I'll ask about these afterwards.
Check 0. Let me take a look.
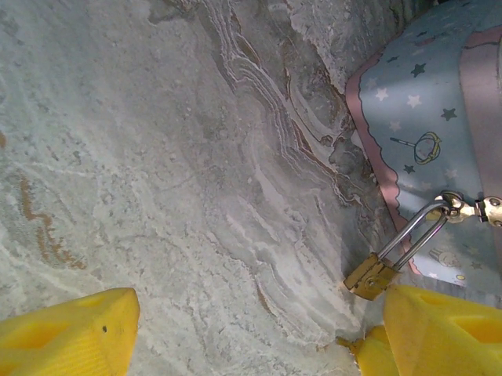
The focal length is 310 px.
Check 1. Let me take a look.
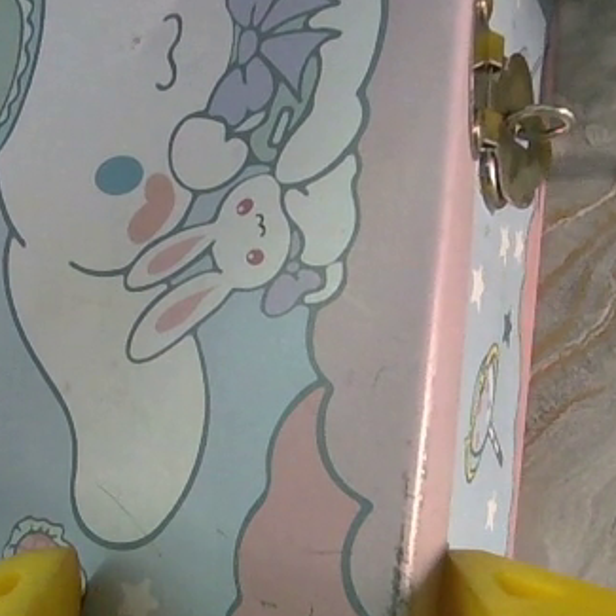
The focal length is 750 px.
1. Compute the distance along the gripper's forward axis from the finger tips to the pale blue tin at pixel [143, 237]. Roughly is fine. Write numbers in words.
twenty-two millimetres
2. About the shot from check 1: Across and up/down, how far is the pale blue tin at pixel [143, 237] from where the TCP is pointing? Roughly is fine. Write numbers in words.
left fifteen millimetres / up thirty-nine millimetres
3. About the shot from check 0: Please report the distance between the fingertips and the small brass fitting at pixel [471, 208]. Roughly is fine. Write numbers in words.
one hundred thirty-eight millimetres
